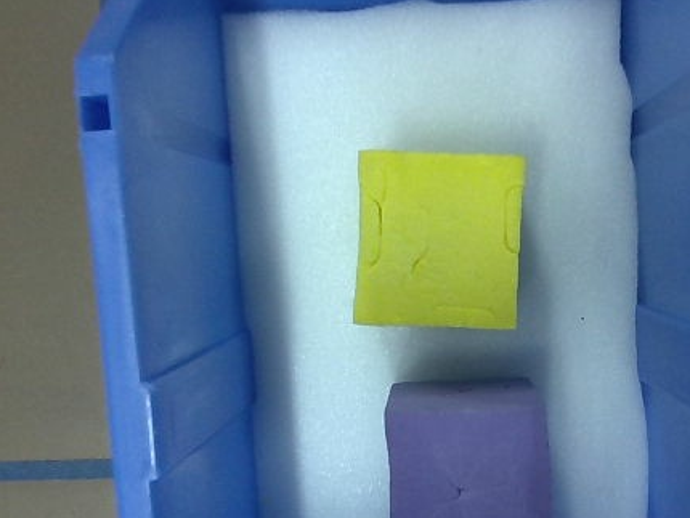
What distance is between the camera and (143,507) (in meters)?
0.248

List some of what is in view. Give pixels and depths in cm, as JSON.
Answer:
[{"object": "purple block", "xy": [467, 475], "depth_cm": 27.2}, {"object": "white foam", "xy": [296, 401], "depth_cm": 33.4}, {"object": "yellow block", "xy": [437, 238], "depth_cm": 27.1}]

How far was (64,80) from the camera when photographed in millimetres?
365

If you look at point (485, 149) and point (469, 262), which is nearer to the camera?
point (469, 262)

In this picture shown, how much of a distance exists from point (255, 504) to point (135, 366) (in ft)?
0.392

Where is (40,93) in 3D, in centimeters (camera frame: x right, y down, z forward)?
(-14.1, -7.7, 36.7)

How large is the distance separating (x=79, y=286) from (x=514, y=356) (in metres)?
0.211

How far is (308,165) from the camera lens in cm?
32.2

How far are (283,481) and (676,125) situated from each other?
8.83 inches

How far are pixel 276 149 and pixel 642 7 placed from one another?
0.157 meters

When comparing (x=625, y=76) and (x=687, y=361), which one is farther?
(x=625, y=76)

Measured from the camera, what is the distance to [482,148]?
0.311 meters

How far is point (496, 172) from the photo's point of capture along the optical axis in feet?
0.879

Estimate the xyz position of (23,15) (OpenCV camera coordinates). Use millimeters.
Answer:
(-148, -112, 366)

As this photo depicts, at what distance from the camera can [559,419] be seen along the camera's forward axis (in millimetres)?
319

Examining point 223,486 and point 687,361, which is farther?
point 223,486

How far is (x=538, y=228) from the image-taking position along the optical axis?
0.312 meters

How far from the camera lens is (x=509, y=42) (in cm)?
30.6
